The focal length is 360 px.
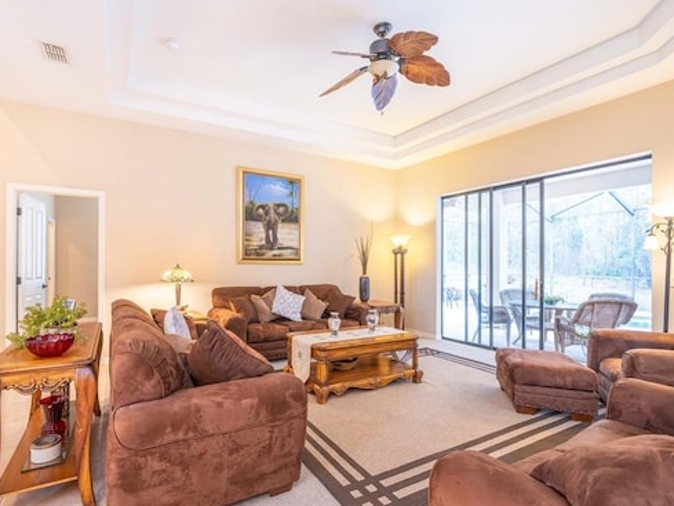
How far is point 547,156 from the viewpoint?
4780 millimetres

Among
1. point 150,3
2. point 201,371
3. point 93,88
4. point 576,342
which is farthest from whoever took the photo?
point 576,342

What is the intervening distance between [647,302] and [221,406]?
4898 mm

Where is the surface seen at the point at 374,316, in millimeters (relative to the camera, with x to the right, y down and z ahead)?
(384, 710, 3959)

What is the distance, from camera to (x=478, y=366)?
4539 millimetres

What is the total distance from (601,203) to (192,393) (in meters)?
5.29

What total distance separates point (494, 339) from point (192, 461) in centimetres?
498

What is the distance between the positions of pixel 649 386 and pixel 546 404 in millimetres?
1173

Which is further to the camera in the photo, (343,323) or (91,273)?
(91,273)

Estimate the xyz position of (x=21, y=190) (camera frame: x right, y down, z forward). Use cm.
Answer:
(-359, -70, 371)

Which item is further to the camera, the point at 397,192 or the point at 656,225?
the point at 397,192

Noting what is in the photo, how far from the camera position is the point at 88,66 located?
3107 millimetres

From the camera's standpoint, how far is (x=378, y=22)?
318 cm

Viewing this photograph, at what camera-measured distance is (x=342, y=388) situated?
324 cm

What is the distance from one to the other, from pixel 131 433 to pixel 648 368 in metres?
3.18

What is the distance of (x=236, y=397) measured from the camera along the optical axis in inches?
66.4

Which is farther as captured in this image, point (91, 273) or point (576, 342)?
point (91, 273)

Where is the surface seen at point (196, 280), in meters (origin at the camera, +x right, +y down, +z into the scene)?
(-1.99, 0.39, 4.78)

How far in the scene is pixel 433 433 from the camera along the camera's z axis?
106 inches

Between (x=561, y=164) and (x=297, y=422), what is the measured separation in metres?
4.47

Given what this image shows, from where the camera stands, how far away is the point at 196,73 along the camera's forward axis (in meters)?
3.87

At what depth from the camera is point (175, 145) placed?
467cm

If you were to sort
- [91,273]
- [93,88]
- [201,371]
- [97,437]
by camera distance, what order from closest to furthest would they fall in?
[201,371] → [97,437] → [93,88] → [91,273]
